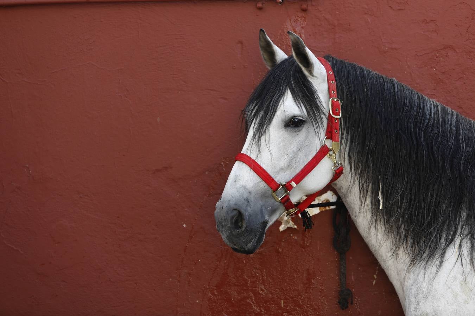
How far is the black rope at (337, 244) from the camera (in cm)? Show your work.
Endpoints: (309, 206), (352, 303)
True size ≈ 35.1 cm
Size in the image = √((352 − 309)² + (303 − 206)²) = 106 px
Focal length ≈ 1320 px
Distance from the camera = focal length × true size / size in the image = 1320 × 35.1 / 106 = 437.1 cm
